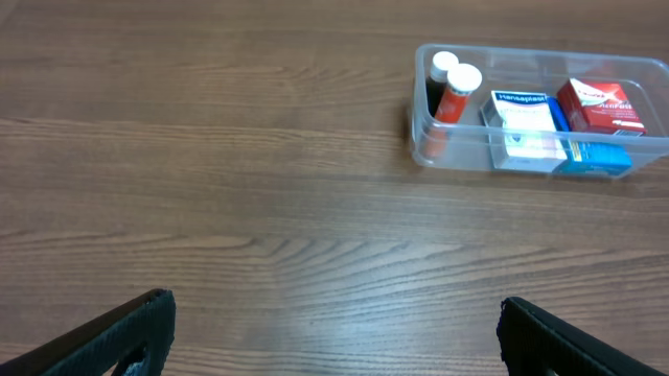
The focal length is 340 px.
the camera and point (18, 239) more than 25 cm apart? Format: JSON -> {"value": true}
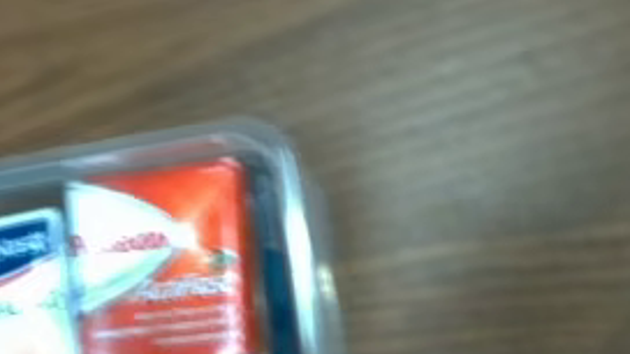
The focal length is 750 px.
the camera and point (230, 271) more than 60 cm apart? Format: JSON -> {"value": false}
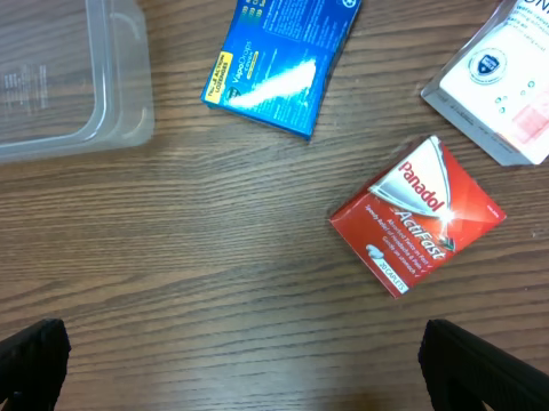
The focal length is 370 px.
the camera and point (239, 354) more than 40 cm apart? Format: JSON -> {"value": false}
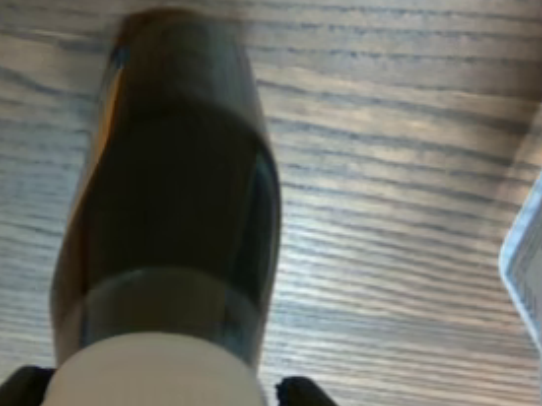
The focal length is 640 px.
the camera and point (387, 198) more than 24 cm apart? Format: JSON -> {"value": false}
